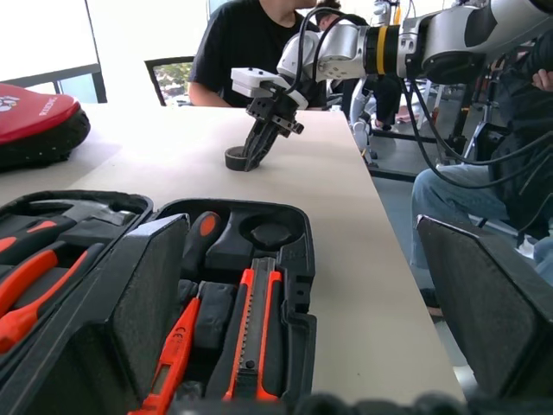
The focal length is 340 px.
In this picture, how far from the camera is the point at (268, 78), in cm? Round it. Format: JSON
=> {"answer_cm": 42}
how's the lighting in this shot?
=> bright, with washed-out windows at the back
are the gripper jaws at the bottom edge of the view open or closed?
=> They're open, with a wide gap between the two dark jaws.
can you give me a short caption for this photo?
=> A robot arm reaches down to a black ring-shaped object on a table, with an open tool case in the foreground.
